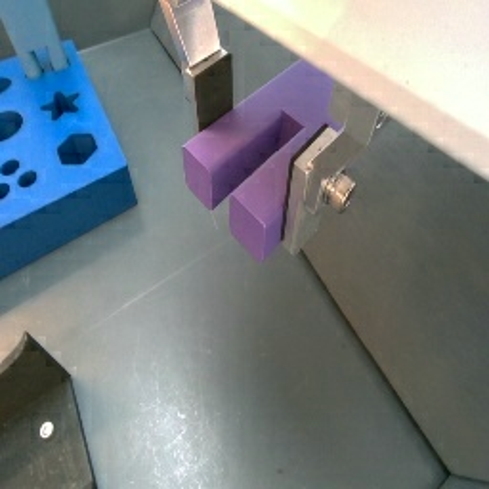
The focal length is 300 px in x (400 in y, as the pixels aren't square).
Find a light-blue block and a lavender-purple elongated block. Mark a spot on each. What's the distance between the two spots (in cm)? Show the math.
Light-blue block: pixel (54, 195), depth ≈ 30.1 cm
Lavender-purple elongated block: pixel (247, 155), depth ≈ 14.6 cm
Offset across the image ≈ 19.2 cm
Depth offset = 30.1 − 14.6 = 15.5 cm
Distance = √(offset across the image² + depth offset²) = √(19.2² + 15.5²) = 24.7 cm
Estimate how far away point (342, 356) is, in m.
0.29
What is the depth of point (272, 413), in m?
0.27
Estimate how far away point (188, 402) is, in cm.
26.7
